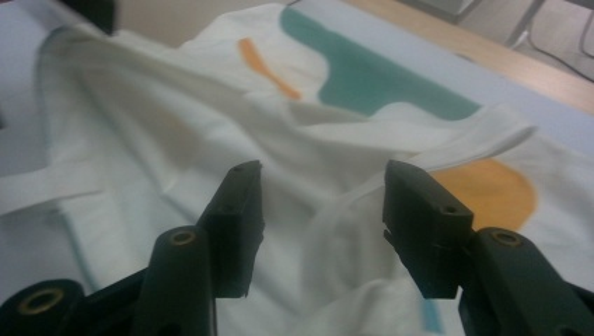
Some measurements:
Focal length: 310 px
- Depth order question: does the surface at (18, 24) come after the surface at (356, 258) going away from the camera? Reply YES or NO.
- YES
- Which is the far one, the surface at (559, 17) or the surface at (528, 62)?
- The surface at (559, 17)
- Of the surface at (48, 254) and the surface at (322, 284), is the latter farther from the camera? Reply YES or NO.
- NO
- Estimate depth: the surface at (177, 151).
- About 223 mm
